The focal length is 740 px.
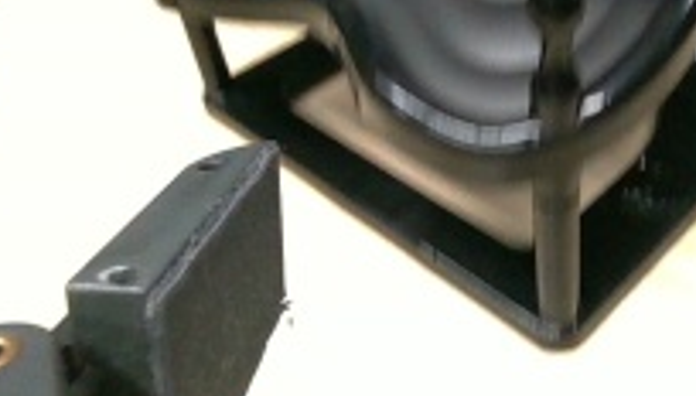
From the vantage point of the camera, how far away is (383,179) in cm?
36.1

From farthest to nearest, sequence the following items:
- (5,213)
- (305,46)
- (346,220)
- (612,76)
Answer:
(305,46), (5,213), (346,220), (612,76)

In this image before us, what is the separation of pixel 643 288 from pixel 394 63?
0.143 meters

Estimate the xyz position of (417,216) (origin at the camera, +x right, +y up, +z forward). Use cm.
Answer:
(3.3, -0.8, 33.9)

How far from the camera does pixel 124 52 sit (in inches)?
20.54

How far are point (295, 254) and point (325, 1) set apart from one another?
123mm

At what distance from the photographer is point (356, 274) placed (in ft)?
1.109

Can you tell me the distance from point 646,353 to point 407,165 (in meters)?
0.154

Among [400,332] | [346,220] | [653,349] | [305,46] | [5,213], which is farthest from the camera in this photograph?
[305,46]

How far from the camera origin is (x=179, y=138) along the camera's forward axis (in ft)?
1.437

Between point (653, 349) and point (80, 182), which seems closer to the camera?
point (653, 349)

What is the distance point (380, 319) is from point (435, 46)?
12.1 centimetres

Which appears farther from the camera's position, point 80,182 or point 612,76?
point 80,182

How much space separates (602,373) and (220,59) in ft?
0.884

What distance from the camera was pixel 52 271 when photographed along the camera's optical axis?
1.246 ft

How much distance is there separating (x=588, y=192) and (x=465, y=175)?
12.0 cm

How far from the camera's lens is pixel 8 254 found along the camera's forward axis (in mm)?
395

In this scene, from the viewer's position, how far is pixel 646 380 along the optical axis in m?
0.271

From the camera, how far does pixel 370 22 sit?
0.271m

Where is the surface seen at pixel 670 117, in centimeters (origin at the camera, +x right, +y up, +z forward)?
(16.3, 4.0, 35.3)

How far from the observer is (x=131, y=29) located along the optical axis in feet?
1.786

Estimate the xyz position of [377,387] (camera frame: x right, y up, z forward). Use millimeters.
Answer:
(13, -72, 295)
